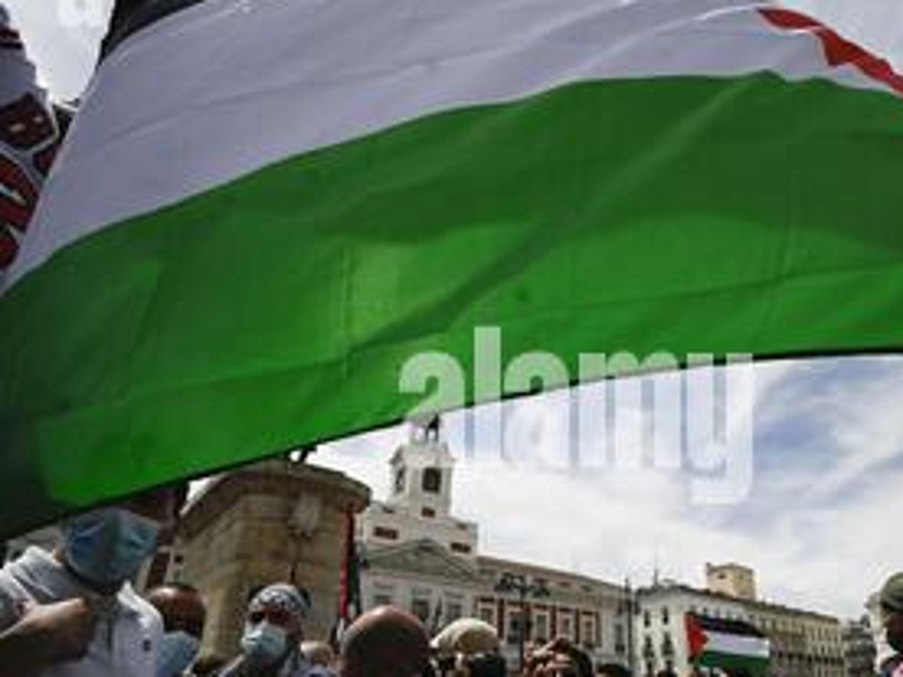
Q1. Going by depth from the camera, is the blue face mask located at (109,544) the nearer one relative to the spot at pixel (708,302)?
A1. no

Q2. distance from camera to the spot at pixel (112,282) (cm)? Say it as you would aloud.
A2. ninety-three centimetres

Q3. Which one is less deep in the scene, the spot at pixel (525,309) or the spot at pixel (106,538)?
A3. the spot at pixel (525,309)

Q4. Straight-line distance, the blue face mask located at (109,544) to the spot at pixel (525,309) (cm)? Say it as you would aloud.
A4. seventy-seven centimetres

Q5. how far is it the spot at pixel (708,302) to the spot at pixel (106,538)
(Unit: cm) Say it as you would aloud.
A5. ninety-two centimetres

